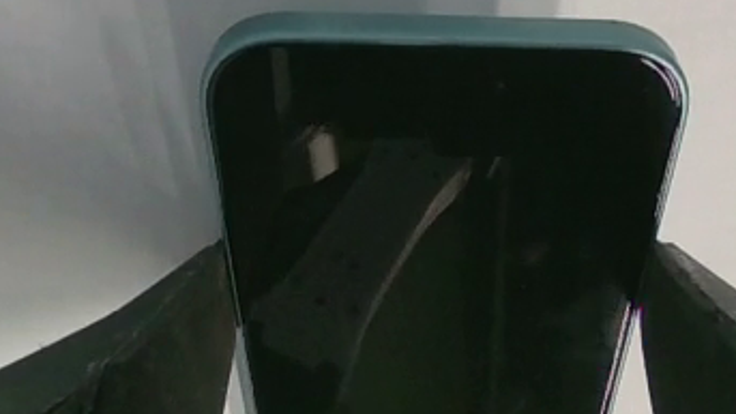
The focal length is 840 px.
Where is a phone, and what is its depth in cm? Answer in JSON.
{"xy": [445, 183], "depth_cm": 12.9}
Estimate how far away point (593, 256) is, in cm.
14.0
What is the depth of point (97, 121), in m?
0.12
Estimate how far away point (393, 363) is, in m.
0.15
